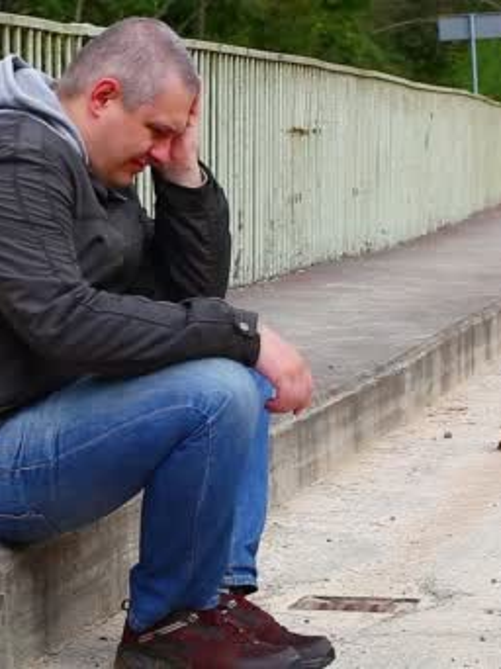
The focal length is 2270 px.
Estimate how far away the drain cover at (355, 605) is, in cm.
575.4
